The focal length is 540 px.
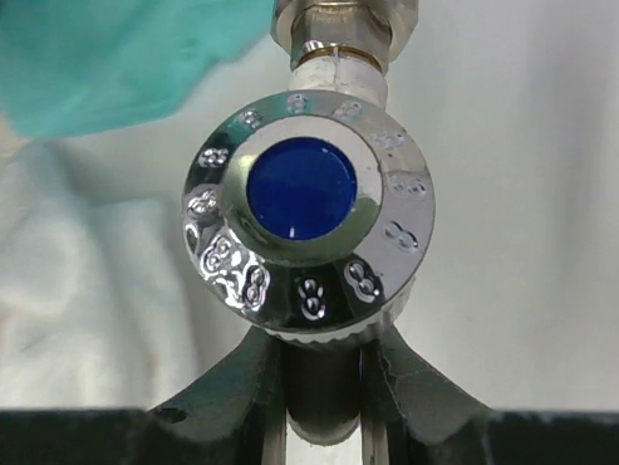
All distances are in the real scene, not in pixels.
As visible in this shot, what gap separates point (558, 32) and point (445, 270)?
5.26 inches

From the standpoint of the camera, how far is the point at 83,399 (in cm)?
27.5

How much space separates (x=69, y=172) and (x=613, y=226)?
35.6cm

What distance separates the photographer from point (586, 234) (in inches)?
9.84

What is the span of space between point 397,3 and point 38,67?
1.108 feet

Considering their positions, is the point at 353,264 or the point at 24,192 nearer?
the point at 353,264

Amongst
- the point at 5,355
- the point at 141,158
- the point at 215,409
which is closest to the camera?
the point at 215,409

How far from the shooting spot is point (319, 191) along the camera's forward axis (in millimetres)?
98

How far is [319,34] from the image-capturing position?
14.1cm

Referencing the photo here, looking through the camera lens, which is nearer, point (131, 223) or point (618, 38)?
point (618, 38)

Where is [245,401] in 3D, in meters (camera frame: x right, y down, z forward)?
(-0.010, 0.025, 0.081)

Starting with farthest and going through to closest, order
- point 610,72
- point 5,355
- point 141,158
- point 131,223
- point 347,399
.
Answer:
point 141,158
point 131,223
point 5,355
point 610,72
point 347,399

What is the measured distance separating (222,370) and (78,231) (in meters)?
0.24

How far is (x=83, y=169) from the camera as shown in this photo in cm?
40.0

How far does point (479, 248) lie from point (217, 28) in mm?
212

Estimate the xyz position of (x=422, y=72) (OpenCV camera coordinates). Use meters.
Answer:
(0.063, -0.088, 0.301)

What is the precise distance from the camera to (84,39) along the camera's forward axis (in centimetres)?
39.8

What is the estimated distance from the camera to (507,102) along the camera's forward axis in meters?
0.28

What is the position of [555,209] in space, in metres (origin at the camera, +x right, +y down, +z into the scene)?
(0.119, -0.011, 0.258)

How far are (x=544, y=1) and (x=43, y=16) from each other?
0.33 meters

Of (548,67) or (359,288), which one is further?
(548,67)

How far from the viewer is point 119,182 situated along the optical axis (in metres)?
0.38

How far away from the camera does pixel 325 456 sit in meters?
0.29
